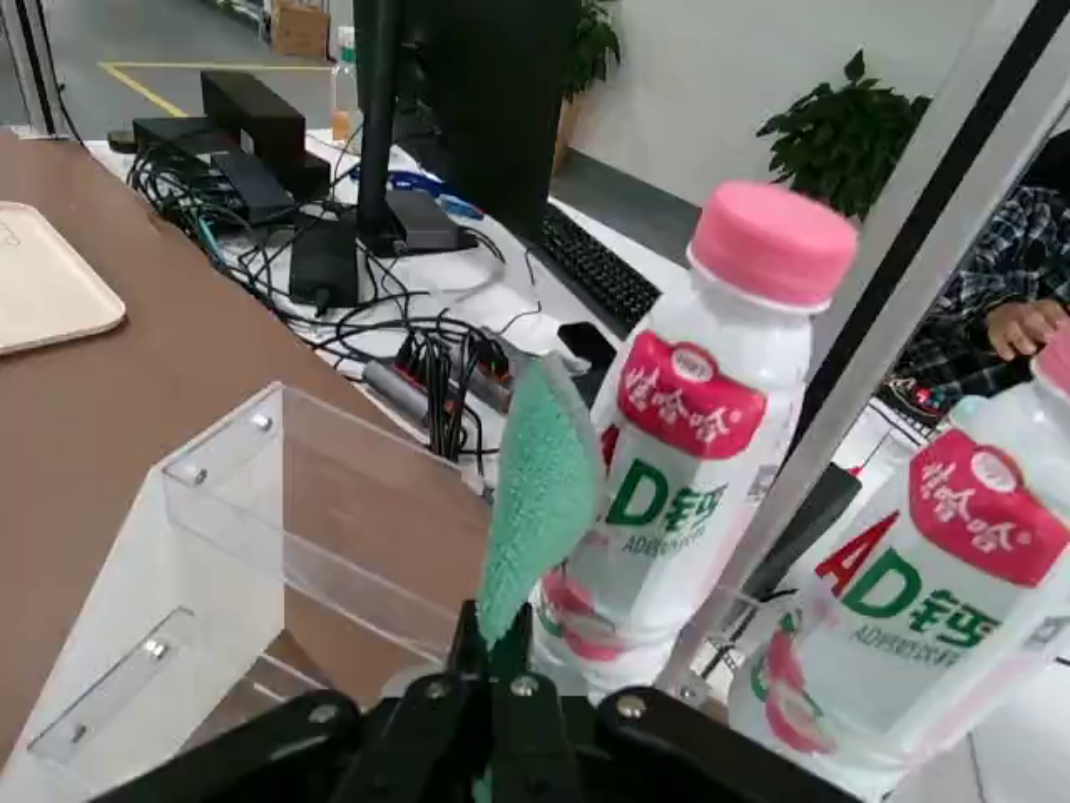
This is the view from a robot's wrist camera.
Depth to the black keyboard, please.
Answer: 0.963 m
Which has the larger distance to the camera, the cap at [766, 241] or the cloth?
Answer: the cloth
Ignore everything else; how wide is the cap at [766, 241]?
Answer: 0.038 m
